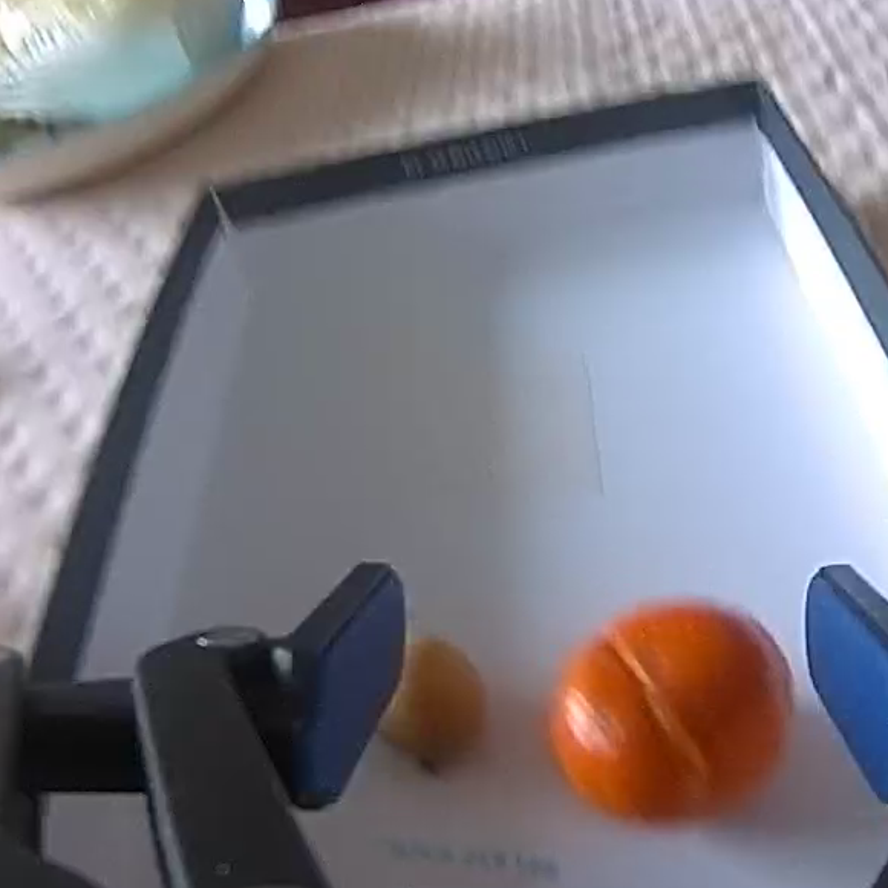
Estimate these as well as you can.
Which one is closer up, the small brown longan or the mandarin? The mandarin.
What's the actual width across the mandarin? About 37 mm.
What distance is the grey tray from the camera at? About 243 mm.
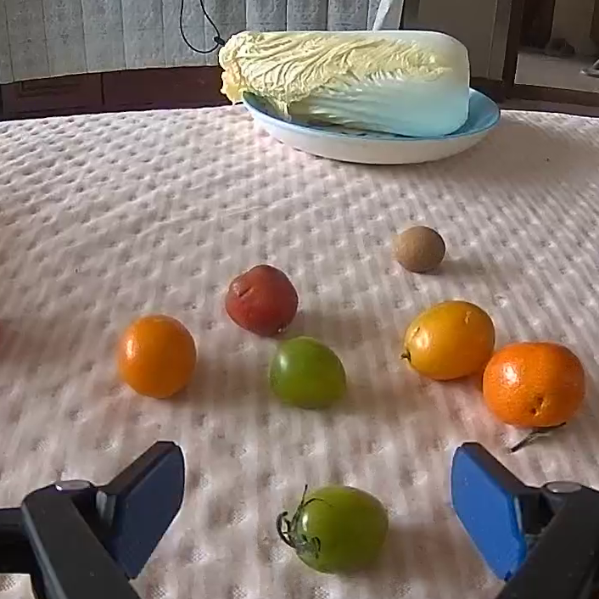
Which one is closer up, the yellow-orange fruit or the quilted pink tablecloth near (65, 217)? The yellow-orange fruit.
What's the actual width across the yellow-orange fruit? About 38 mm.
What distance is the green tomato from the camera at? About 173 mm.
